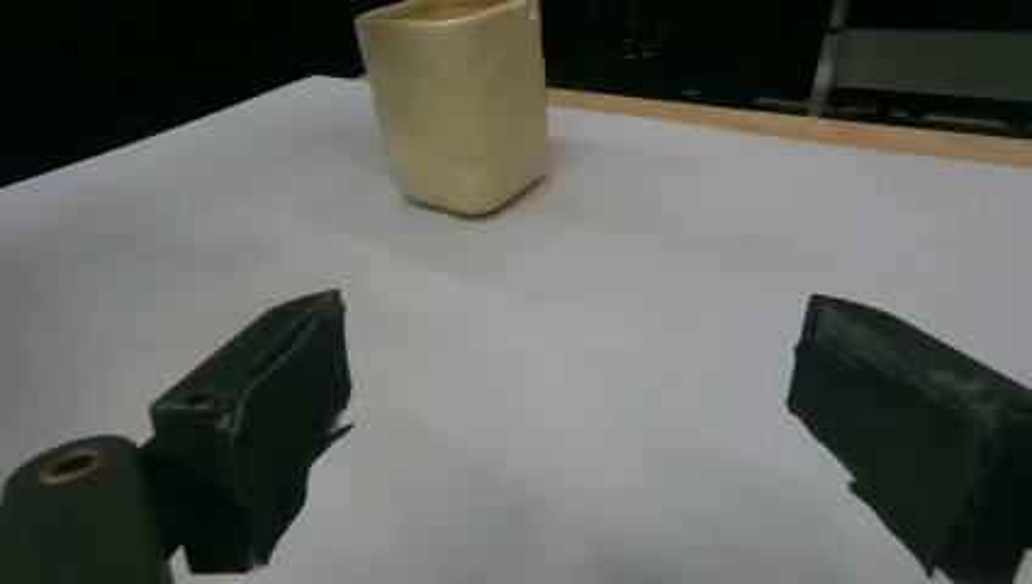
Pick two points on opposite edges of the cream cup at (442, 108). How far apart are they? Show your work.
Physical span ≈ 10.0 cm
Endpoints: (376, 113), (546, 101)
Span in pixels = √((546 - 376)² + (113 - 101)²) = 170 px
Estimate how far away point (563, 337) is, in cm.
23.2
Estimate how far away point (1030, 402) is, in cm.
6.0
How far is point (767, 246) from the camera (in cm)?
26.7
